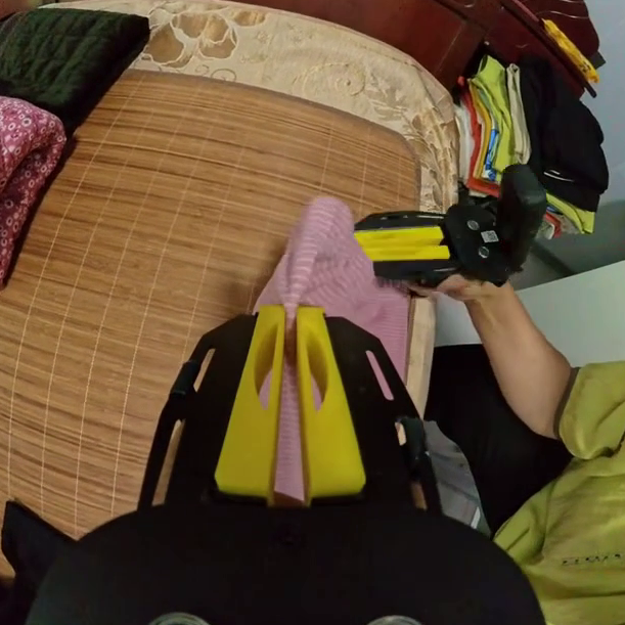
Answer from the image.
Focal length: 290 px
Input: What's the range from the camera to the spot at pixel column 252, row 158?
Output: 0.666 m.
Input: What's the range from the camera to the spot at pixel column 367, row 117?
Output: 0.814 m.
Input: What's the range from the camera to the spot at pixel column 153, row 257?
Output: 0.555 m.
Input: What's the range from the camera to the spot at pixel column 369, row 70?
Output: 0.756 m.
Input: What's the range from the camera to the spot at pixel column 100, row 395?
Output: 0.469 m.
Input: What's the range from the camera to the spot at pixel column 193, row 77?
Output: 0.654 m.
